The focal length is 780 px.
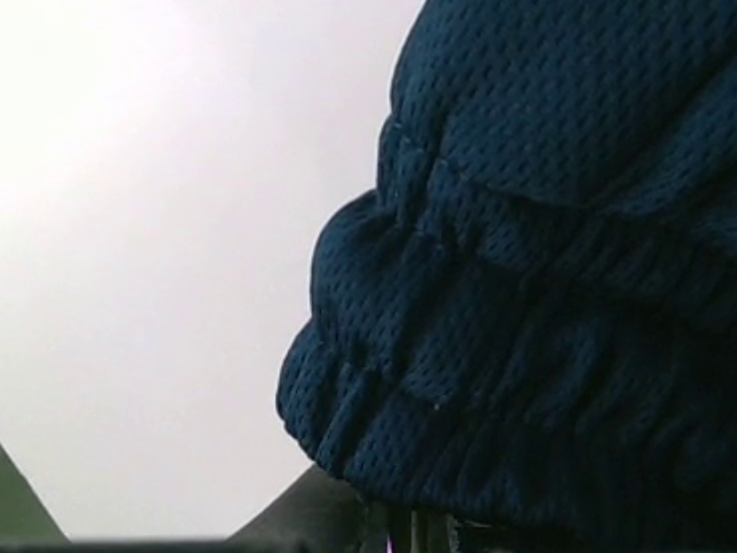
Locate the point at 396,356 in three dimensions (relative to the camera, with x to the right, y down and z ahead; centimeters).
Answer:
(0.3, 0.9, 8.8)

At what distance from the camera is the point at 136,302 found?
446 mm

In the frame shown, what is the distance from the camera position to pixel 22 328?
49.0 cm

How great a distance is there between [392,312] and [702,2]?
45 millimetres

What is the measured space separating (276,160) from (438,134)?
0.948ft

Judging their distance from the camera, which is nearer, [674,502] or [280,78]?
[674,502]

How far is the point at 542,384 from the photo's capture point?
0.086m

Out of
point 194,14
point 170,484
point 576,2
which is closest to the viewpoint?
point 576,2

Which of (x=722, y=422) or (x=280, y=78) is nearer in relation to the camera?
(x=722, y=422)

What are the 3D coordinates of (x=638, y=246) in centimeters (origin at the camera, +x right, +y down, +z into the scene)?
(3.0, -0.3, 8.4)

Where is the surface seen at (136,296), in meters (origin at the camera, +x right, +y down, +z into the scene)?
(-0.128, 0.012, 0.443)

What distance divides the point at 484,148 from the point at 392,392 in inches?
1.16

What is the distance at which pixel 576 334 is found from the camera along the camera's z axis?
8.6cm

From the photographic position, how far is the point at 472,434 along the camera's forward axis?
0.285 feet

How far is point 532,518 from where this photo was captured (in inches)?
3.20

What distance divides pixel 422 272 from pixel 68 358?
1.469ft

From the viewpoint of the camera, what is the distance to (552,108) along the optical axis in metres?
0.080

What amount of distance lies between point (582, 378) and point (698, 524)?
0.075 ft

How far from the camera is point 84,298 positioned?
458mm

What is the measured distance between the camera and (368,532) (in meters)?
0.081

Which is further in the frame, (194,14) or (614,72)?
(194,14)

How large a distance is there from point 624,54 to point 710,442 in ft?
0.143

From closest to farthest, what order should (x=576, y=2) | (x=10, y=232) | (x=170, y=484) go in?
(x=576, y=2), (x=10, y=232), (x=170, y=484)
